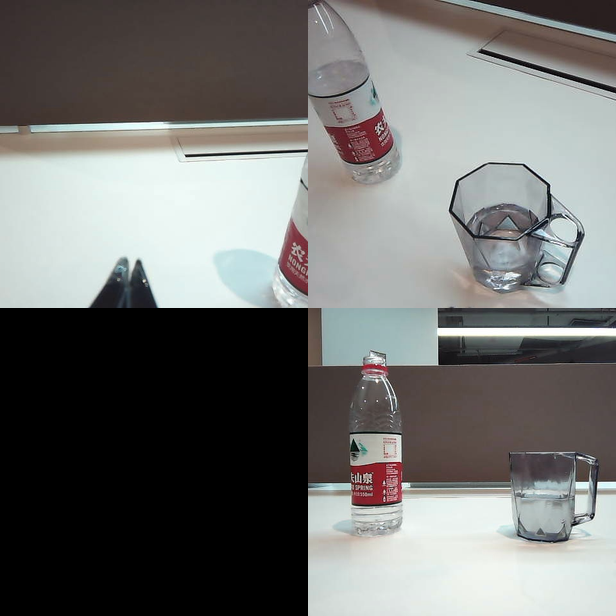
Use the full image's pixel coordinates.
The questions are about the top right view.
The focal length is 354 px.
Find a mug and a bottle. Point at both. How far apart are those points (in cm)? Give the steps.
Mug: pixel (505, 227), depth ~ 34.3 cm
Bottle: pixel (342, 94), depth ~ 33.3 cm
Offset across the image ~ 19.8 cm
Depth offset = 34.3 - 33.3 = 1.0 cm
Total distance = sqrt(offset across the image**2 + depth offset**2) = sqrt(19.8**2 + 1.0**2) = 19.8 cm
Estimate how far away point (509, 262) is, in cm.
29.0
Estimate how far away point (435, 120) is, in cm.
50.6
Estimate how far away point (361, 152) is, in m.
0.385
